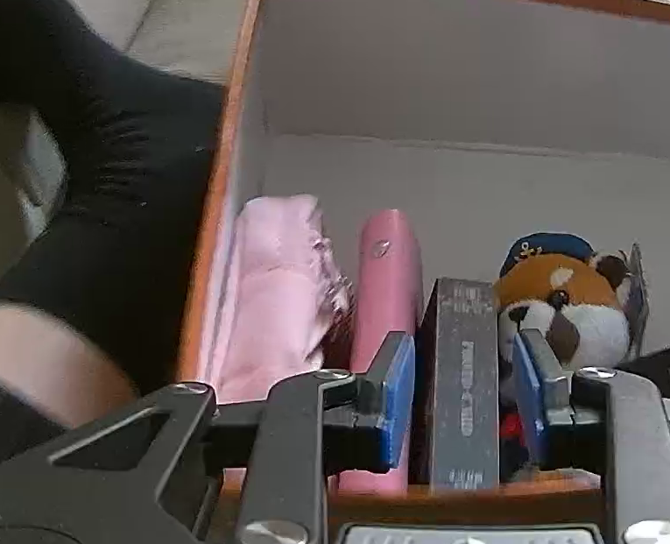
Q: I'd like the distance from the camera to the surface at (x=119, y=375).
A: 23.3 centimeters
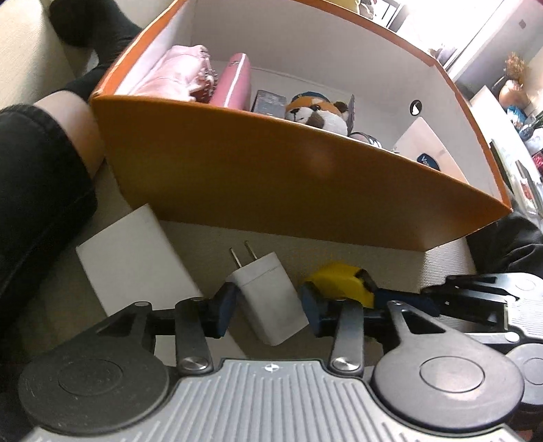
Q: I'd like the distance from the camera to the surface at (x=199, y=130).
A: 10.2 centimeters
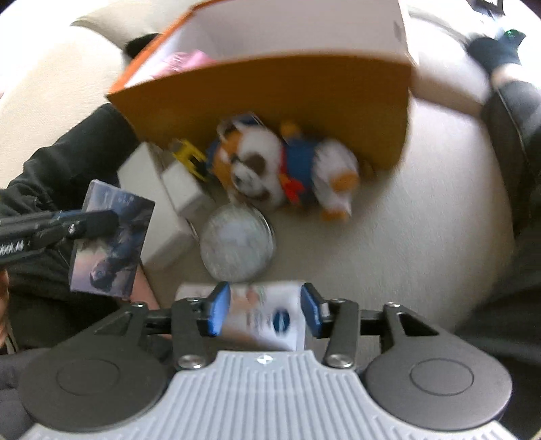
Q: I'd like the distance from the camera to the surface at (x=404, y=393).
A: 4.3 centimeters
